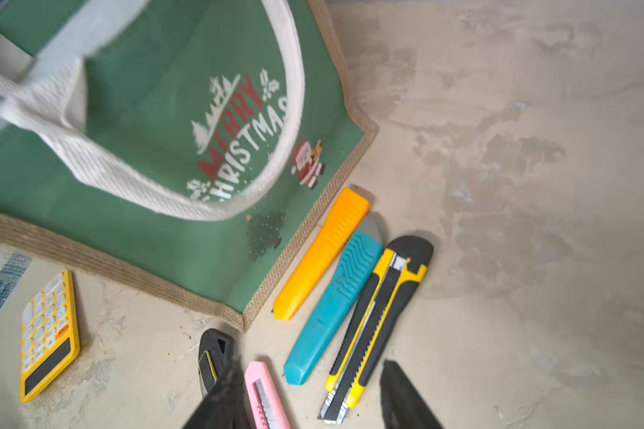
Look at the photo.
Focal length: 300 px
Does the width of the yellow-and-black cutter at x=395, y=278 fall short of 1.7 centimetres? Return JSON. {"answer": false}
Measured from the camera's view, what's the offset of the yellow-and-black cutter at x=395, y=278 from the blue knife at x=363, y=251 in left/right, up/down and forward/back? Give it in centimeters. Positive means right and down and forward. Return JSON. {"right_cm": 2.4, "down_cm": 2.0, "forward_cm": -2.2}
